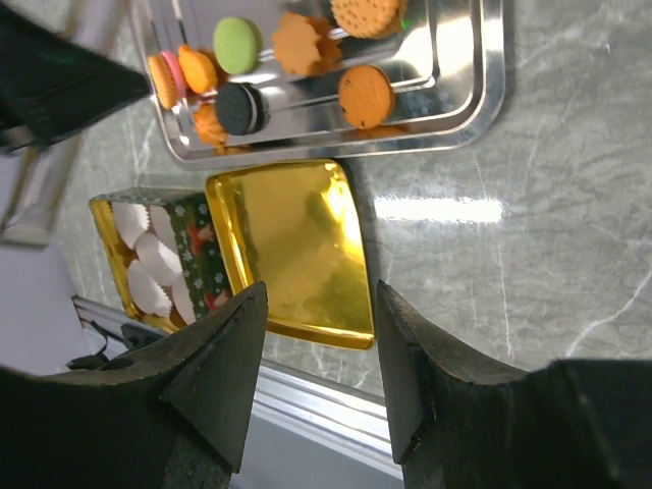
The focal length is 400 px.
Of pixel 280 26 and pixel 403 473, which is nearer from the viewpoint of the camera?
pixel 403 473

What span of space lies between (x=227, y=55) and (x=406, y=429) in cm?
34.1

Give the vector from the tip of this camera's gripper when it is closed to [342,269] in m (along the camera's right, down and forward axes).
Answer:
(0.013, 0.006, 0.213)

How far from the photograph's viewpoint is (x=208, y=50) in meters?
0.362

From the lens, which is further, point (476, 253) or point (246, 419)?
point (476, 253)

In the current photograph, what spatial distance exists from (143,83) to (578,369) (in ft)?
0.950

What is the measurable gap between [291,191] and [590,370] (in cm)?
34.2

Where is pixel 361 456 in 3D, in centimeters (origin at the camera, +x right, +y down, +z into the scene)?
(3.0, 23.8, 44.0)

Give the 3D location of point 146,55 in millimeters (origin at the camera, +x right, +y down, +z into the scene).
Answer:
(-194, -193, 410)

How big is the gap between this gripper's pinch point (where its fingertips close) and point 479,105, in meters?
0.168

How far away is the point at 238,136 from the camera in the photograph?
36.2 centimetres

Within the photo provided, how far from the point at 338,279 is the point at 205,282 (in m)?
0.161

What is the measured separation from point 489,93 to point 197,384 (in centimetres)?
23.3

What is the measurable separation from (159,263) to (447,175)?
37.2cm

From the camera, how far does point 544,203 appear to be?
0.250m

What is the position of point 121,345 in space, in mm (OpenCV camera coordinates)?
(-379, 185, 710)

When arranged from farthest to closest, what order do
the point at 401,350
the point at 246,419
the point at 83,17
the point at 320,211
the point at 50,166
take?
1. the point at 83,17
2. the point at 320,211
3. the point at 50,166
4. the point at 246,419
5. the point at 401,350

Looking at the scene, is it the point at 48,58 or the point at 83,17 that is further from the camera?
the point at 83,17

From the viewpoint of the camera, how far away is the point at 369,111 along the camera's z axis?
0.287 meters

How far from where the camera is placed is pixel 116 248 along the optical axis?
0.521 m

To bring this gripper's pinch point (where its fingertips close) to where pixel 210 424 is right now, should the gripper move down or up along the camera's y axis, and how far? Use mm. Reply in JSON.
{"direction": "down", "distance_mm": 20}

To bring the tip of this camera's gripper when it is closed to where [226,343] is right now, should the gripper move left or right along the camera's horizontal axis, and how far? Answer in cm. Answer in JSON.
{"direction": "left", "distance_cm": 2.1}

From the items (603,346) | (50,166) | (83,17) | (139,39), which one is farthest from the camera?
(83,17)

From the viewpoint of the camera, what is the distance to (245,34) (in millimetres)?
322

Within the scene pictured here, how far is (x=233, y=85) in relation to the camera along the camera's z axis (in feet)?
1.120

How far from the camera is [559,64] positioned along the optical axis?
22.1cm

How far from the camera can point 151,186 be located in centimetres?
49.5
